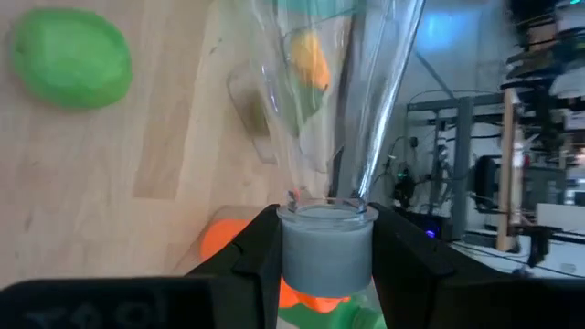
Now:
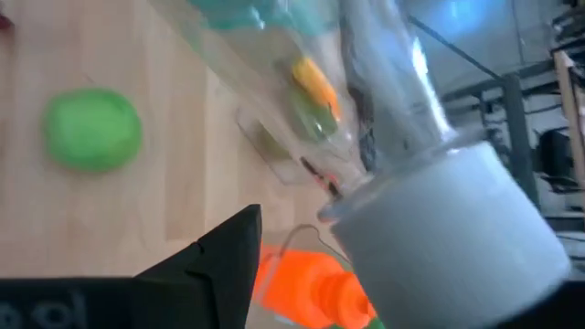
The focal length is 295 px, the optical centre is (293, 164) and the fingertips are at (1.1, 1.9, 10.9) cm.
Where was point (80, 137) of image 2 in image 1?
[62, 65]
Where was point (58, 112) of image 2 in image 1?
[40, 29]
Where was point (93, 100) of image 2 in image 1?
[83, 25]
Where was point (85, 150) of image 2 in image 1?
[64, 81]
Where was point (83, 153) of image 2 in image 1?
[61, 84]
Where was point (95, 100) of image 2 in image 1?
[86, 25]
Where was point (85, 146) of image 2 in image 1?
[65, 76]
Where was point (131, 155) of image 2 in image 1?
[115, 99]
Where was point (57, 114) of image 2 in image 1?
[38, 30]
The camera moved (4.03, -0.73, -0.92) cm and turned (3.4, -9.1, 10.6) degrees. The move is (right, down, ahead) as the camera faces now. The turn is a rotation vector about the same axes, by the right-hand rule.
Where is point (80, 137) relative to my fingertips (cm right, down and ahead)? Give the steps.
Same point in image 1: (62, 65)
Lens distortion: small
Without the rotation = (62, 65) rotated by (-3.4, 9.1, -10.6) degrees = (121, 128)
Parallax in x = 121 - 80 = 41 px
Pixels from centre = 121 - 293 = -172 px
Depth = (focal length × move right - pixels from centre × move ahead) / parallax = (295 × 4.03 - (-172) × (-0.92)) / 41 = (1188.85 - 158.24) / 41 = 1030.61 / 41 = 25.1 cm
Right of the camera ≈ -18.4 cm
Down from the camera ≈ -2.3 cm
Offset = (right, down, depth) - fingertips = (-18.4, -2.3, 25.1) - (1.1, 1.9, 10.9) = (-19.5, -4.2, 14.2) cm
Between the fingers? no
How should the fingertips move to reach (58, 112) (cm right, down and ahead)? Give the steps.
Same point in image 1: (40, 29)
Lens distortion: small
Without the rotation = (40, 29) rotated by (-3.4, 9.1, -10.6) degrees = (100, 101)
Parallax in x = 100 - 58 = 42 px
Pixels from centre = 100 - 293 = -193 px
Depth = (focal length × move right - pixels from centre × move ahead) / parallax = (295 × 4.03 - (-193) × (-0.92)) / 42 = (1188.85 - 177.56) / 42 = 1011.29 / 42 = 24.1 cm
Right of the camera ≈ -19.5 cm
Down from the camera ≈ -4.3 cm
Offset = (right, down, depth) - fingertips = (-19.5, -4.3, 24.1) - (1.1, 1.9, 10.9) = (-20.6, -6.2, 13.2) cm
Between the fingers? no
